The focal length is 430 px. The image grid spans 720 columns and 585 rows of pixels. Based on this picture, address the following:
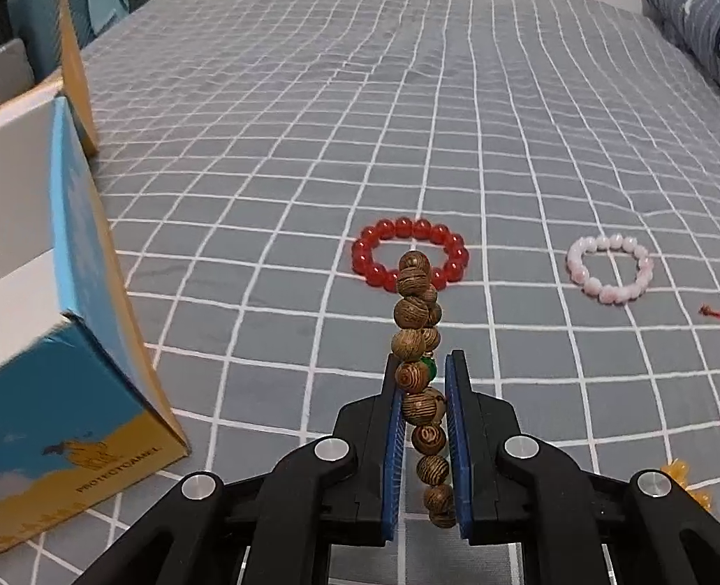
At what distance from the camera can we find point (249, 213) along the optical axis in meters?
0.328

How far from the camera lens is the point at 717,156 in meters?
0.420

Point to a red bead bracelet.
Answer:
(422,227)

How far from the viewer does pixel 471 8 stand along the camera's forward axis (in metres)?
0.775

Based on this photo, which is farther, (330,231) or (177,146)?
(177,146)

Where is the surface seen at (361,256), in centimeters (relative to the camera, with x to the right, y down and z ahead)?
(0.1, -2.3, 28.0)

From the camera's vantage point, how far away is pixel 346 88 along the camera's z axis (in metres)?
0.521

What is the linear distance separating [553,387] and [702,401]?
0.105 meters

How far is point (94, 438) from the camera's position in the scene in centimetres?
15.2

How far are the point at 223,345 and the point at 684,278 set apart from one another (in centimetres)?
33.3

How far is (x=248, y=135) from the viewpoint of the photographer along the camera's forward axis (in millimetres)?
429

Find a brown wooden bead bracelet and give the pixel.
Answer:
(415, 318)

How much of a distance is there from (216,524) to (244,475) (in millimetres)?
148

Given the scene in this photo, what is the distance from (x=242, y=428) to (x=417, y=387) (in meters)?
0.139

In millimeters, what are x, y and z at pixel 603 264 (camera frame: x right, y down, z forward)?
(176, -19, 277)

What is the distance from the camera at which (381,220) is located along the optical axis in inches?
12.03

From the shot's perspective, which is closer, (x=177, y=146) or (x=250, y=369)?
(x=250, y=369)

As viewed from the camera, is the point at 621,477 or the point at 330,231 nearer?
the point at 621,477

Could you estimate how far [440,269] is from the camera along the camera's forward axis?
269mm

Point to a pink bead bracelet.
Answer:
(610, 269)
